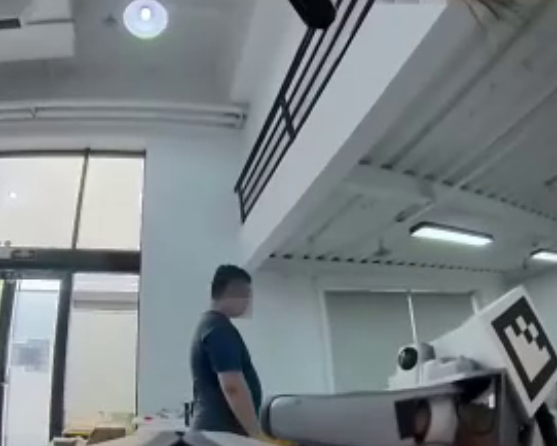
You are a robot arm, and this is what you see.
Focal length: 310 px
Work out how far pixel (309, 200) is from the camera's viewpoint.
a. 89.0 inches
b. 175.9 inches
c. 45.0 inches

a.

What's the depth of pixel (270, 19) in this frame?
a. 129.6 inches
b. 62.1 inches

a.

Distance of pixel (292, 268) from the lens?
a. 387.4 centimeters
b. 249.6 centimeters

a.

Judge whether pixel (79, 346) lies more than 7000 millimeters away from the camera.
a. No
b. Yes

a.

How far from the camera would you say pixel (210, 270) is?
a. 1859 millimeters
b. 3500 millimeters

b.

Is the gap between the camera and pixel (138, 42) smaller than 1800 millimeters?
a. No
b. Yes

a.

